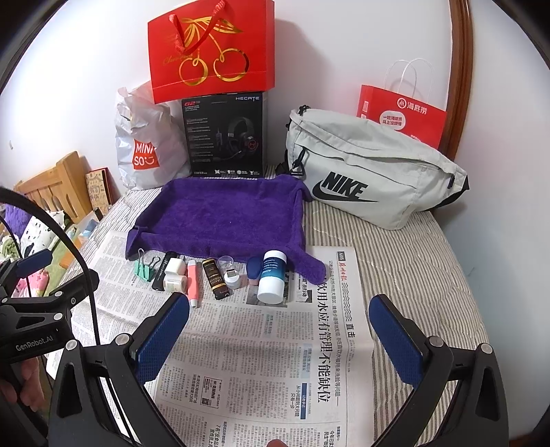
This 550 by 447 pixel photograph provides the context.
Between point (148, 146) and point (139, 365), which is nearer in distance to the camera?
point (139, 365)

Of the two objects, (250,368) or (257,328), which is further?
(257,328)

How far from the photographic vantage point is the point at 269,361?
227 millimetres

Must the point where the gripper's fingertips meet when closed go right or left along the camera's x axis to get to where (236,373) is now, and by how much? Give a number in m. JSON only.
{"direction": "left", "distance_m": 0.053}

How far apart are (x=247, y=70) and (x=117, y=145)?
406 millimetres

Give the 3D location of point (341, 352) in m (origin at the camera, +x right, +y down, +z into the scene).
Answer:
(0.077, 0.148, 0.228)

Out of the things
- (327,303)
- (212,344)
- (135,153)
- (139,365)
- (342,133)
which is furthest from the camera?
(135,153)

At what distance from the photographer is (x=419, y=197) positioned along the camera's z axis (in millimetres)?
342

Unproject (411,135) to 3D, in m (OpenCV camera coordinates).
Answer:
(0.336, -0.249, 0.417)

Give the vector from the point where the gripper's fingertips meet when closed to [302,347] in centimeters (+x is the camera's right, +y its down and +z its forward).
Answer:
(2.7, 10.2, 10.1)

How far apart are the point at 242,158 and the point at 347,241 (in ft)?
1.10

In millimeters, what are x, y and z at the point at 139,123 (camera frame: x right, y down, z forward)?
(-320, -252, 358)

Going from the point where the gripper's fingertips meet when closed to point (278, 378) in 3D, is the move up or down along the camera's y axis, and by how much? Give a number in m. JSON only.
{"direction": "down", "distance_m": 0.138}

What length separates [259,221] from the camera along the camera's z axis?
422 mm

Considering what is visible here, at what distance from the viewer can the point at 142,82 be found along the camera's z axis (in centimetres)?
43.0

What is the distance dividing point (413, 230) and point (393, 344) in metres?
0.43

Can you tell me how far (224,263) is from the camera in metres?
0.35

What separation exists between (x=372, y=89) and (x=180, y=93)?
1.503ft

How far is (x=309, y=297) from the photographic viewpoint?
11.95 inches

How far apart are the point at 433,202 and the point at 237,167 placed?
48.9cm

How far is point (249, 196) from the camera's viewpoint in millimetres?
481

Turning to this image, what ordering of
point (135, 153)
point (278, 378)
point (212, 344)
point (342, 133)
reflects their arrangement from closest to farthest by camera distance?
point (278, 378), point (212, 344), point (342, 133), point (135, 153)

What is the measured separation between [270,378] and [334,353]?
8.6 centimetres

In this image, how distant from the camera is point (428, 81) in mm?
383

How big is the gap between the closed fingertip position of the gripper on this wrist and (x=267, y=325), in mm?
164

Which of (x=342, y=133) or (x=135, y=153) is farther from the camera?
(x=135, y=153)

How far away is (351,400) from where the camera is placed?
0.19 metres
